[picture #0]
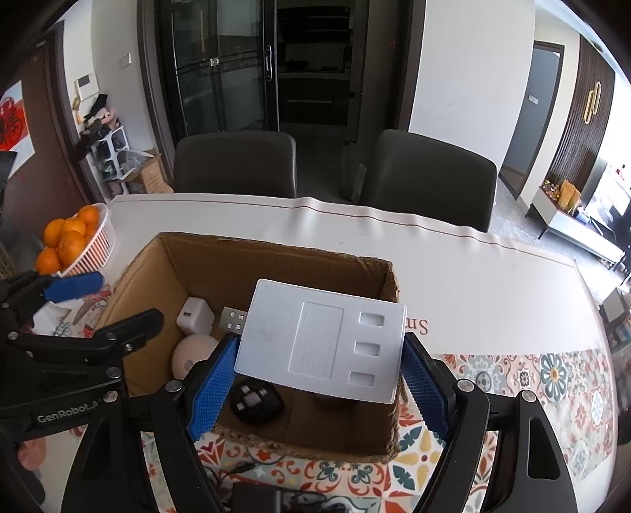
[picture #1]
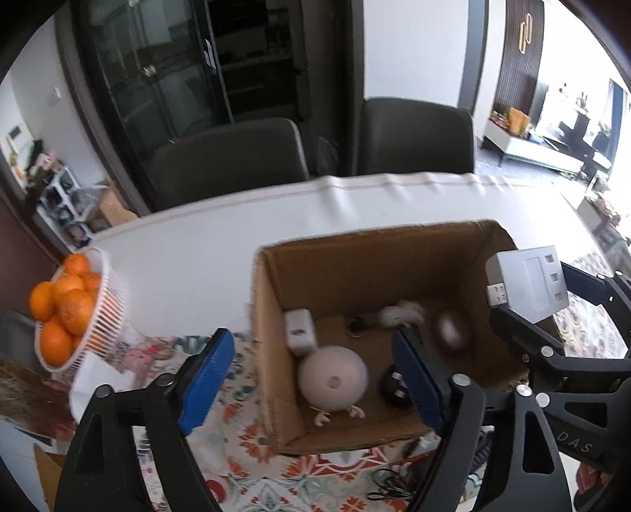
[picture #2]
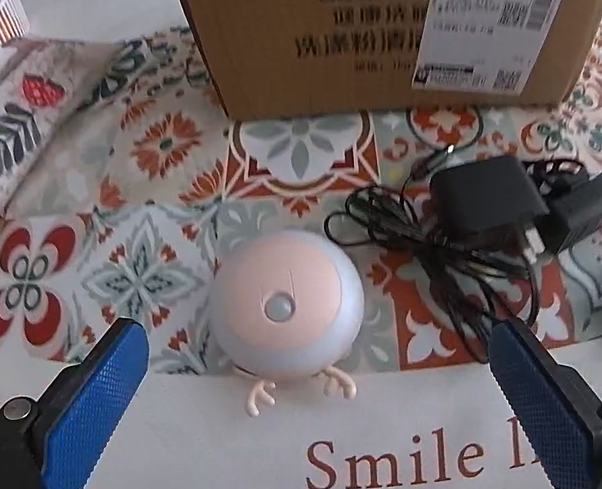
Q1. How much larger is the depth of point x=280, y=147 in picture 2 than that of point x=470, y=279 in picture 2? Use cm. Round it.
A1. Approx. 5 centimeters.

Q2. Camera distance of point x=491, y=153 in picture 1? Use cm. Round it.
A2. Approx. 190 centimeters.

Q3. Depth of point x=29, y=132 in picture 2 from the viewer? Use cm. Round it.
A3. Approx. 26 centimeters.

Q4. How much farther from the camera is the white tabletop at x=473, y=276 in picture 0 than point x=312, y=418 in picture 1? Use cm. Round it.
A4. 15 centimeters.

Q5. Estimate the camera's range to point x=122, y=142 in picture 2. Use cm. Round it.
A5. Approx. 28 centimeters.

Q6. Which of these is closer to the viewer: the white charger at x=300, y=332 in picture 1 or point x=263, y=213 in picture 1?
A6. The white charger at x=300, y=332 in picture 1.

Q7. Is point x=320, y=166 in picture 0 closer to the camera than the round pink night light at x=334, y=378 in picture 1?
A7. No.

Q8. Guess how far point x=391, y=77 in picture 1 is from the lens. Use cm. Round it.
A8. Approx. 91 centimeters.

